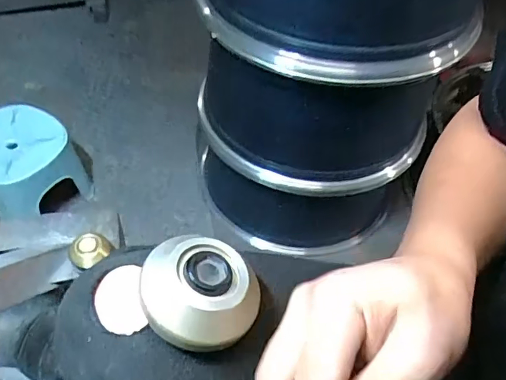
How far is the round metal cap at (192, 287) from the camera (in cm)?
24.1
